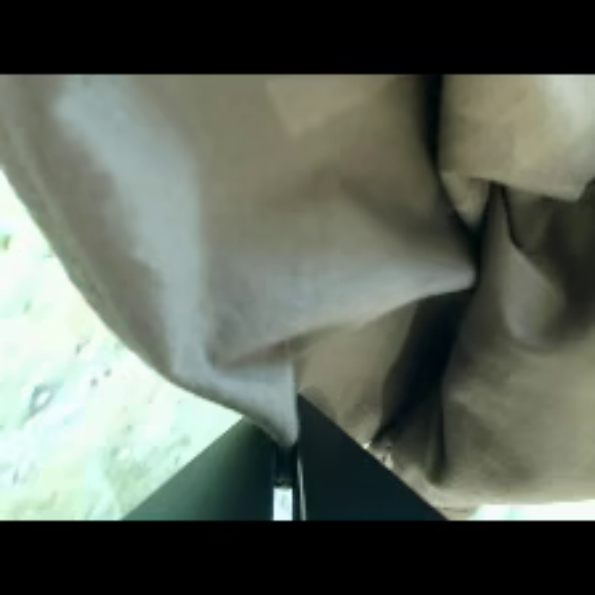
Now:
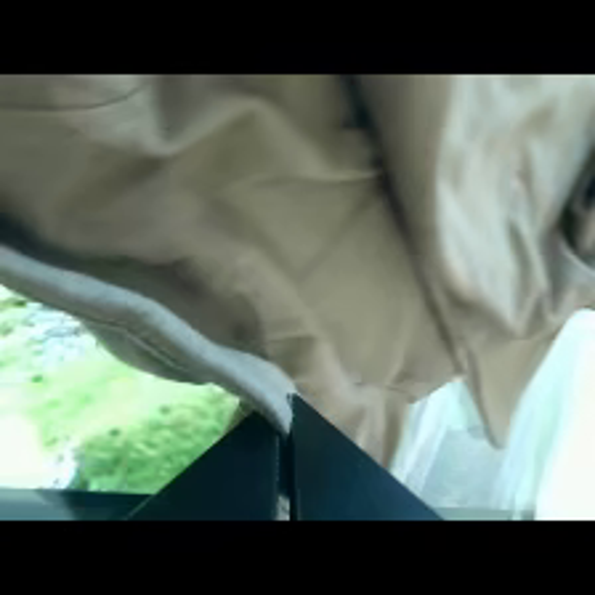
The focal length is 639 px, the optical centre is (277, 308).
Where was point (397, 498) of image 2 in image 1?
on the gripper
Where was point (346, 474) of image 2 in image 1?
on the gripper
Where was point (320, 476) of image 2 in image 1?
on the gripper
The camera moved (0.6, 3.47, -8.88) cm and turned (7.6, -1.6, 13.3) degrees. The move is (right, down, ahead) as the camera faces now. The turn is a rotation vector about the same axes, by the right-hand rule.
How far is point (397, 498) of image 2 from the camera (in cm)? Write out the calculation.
Same point in image 1: it moves with the camera, so can't triangulate
Depth ~ 10.7 cm
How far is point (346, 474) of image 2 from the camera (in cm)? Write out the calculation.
Same point in image 1: it moves with the camera, so can't triangulate
Depth ~ 11.5 cm
